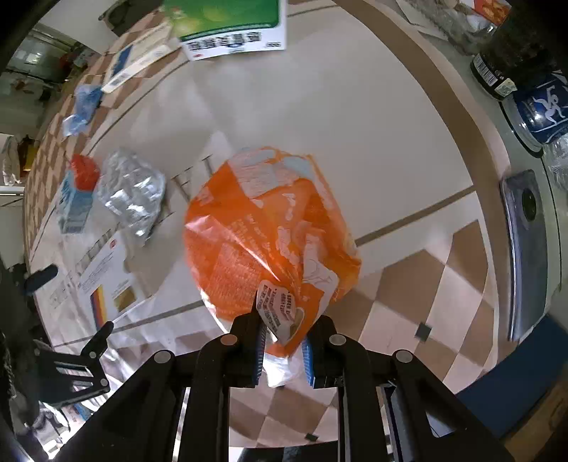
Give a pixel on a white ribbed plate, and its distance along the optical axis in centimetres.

White ribbed plate not visible.

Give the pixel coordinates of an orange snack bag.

(270, 231)

